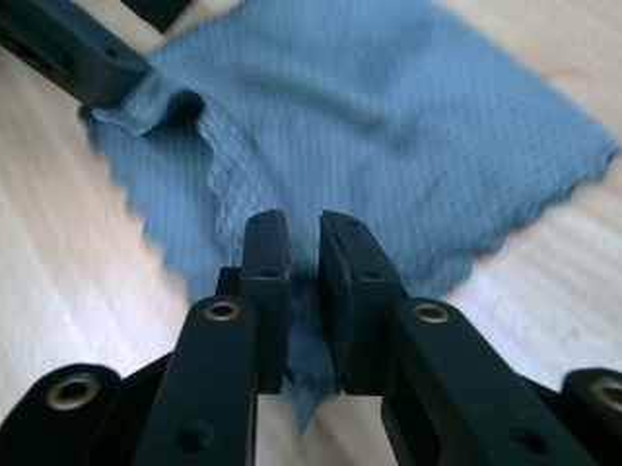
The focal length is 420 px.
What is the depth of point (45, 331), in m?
0.125
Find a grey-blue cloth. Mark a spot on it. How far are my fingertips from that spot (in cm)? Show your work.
Where the fingertips would meet: at (300, 265), depth ≈ 11.2 cm
Grey-blue cloth: at (341, 105), depth ≈ 13.0 cm
Forward = object depth - fingertip depth = 13.0 - 11.2 = 1.8 cm
Right of the fingertips ≈ 1.4 cm
Down from the fingertips ≈ -4.8 cm
Straight-line distance = √(forward² + right² + down²) = √(1.8² + 1.4² + (-4.8)²) = 5.3 cm
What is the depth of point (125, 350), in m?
0.120
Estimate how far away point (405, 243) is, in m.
0.106
